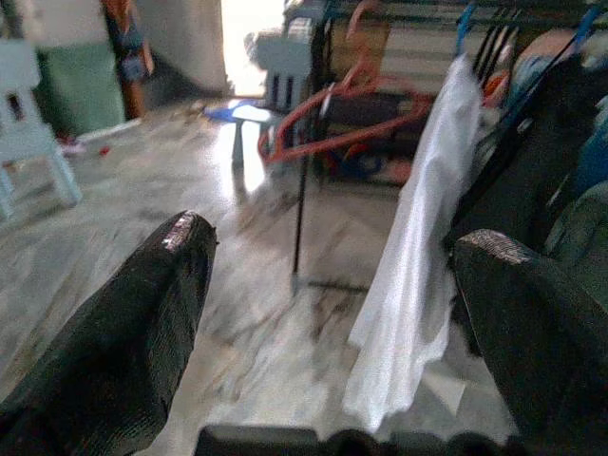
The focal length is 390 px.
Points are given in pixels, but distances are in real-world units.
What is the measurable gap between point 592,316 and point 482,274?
0.026 m

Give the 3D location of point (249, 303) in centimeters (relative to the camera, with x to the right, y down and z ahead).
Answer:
(-16.2, 23.4, 115.3)

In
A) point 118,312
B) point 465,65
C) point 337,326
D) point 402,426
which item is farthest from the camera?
point 337,326

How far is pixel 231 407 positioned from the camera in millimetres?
880

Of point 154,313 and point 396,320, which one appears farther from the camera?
point 396,320

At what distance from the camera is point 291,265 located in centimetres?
131.2

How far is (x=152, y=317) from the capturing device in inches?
2.52

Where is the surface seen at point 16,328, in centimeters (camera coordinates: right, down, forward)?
(-77.7, 27.8, 104.3)

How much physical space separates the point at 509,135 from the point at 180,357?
1.972 feet

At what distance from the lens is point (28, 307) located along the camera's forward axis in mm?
1108

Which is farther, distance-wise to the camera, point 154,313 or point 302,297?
point 302,297

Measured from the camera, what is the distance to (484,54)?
1.213 m

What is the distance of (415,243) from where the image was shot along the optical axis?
0.557 m

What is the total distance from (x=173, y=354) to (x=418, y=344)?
1.968 feet

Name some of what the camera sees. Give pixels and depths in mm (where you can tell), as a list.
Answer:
- orange-red plastic hanger [333,123]
- white garment [408,266]: 563 mm
- dark metal clothes rack [380,20]

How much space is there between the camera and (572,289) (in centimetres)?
7.0

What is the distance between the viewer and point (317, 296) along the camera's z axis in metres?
1.188

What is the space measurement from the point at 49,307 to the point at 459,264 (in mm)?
1289
